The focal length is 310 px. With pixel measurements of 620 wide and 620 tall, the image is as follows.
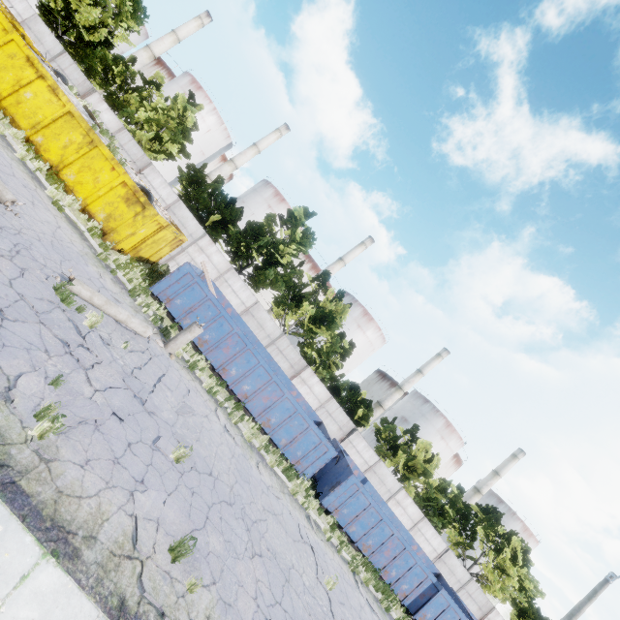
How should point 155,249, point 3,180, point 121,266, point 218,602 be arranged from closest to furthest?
point 218,602
point 3,180
point 121,266
point 155,249

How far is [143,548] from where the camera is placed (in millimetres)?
4891

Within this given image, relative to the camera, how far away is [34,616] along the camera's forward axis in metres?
3.28

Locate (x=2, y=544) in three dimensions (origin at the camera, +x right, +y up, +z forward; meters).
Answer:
(-3.42, -2.62, 3.45)

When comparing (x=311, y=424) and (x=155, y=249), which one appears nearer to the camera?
(x=311, y=424)

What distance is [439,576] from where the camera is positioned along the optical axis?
20.4 meters

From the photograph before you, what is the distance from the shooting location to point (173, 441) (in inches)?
310

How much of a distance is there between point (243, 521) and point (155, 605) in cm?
392

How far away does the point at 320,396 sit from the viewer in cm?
2227

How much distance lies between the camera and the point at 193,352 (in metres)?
13.5

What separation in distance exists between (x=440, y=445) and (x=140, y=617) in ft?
197

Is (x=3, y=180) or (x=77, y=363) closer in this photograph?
(x=77, y=363)

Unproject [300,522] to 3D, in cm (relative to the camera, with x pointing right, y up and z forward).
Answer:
(-35, -802, 1170)

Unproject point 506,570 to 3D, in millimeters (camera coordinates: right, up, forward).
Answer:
(17392, -23061, 27484)

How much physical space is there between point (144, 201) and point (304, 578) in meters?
15.3

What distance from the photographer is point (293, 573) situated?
28.2 feet

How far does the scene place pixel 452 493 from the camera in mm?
28219

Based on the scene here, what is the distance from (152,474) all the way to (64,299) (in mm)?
4778

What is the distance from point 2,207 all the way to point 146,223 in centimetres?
582

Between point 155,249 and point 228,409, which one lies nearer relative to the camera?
point 228,409

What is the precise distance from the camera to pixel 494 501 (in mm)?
60406

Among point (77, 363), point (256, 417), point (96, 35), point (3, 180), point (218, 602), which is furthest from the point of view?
point (96, 35)

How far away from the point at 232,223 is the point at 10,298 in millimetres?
22823
